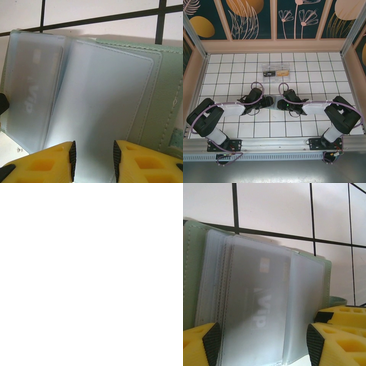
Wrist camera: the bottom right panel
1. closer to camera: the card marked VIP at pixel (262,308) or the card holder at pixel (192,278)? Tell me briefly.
The card holder is closer to the camera.
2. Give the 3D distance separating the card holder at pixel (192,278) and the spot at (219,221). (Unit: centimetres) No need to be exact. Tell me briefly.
They're about 4 cm apart.
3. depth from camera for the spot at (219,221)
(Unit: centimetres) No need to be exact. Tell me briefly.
10 cm, roughly.
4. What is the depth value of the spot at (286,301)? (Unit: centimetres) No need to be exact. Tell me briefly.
Looks like 13 cm.
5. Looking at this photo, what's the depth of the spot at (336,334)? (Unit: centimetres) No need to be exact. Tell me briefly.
The spot at (336,334) sits about 8 cm away.
